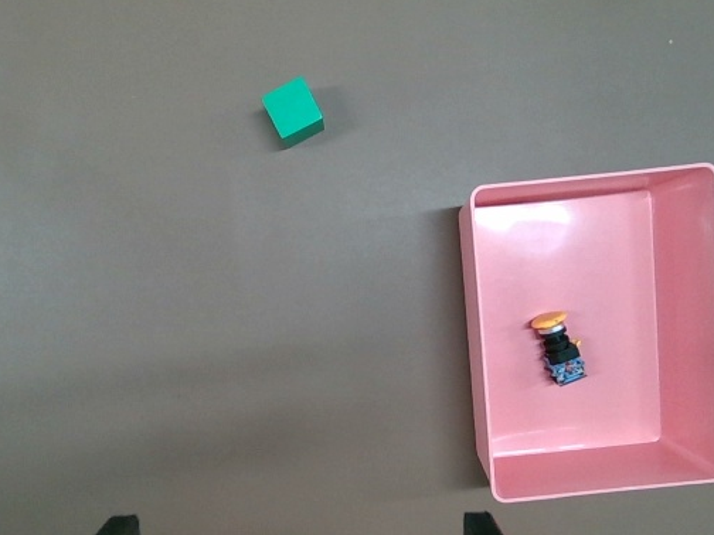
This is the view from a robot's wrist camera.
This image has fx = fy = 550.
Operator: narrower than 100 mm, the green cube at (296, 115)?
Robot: yes
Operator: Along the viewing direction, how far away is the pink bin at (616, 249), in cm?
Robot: 62.3 cm
